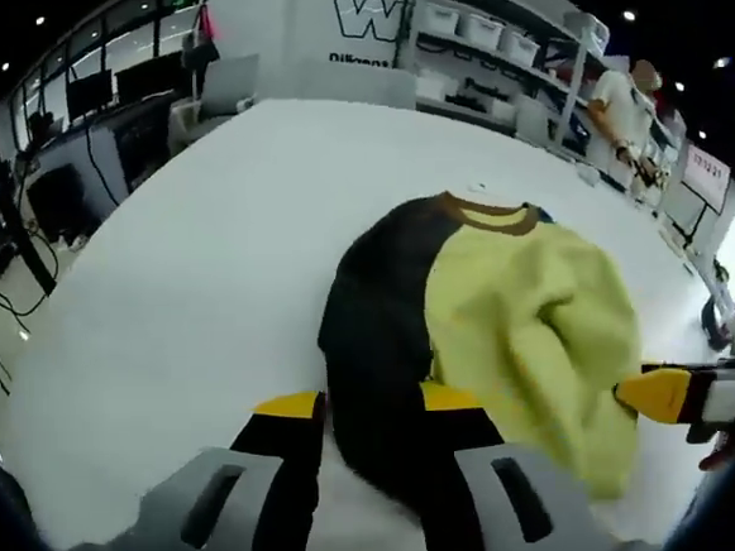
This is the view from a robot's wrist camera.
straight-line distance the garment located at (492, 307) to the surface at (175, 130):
2.159 meters.
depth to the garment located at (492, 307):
0.148 meters.
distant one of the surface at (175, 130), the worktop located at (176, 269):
The surface at (175, 130).
